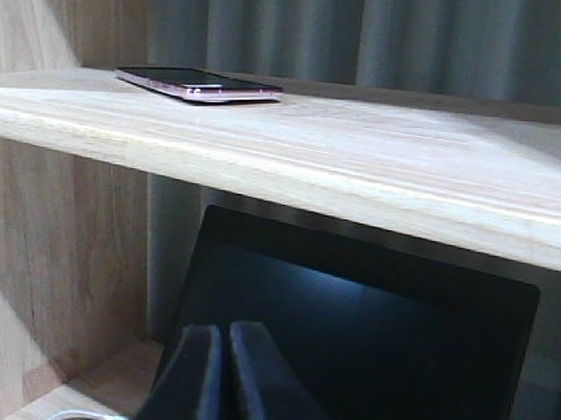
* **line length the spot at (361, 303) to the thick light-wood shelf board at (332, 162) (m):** 0.277
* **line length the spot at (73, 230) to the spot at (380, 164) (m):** 0.444
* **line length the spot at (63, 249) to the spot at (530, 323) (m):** 0.428
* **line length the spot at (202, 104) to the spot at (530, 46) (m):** 0.310
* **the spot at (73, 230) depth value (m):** 0.661
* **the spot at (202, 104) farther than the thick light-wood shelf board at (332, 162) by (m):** 0.145
